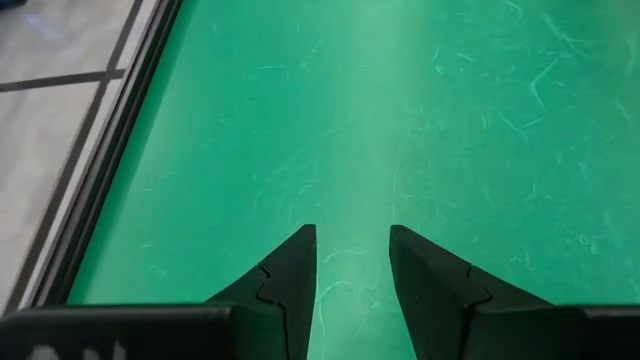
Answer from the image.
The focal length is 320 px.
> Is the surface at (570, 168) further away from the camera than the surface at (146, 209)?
no
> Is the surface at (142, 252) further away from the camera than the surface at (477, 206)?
yes
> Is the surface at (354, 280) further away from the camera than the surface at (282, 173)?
no
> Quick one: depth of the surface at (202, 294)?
about 0.243 metres
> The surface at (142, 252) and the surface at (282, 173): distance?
about 0.137 metres
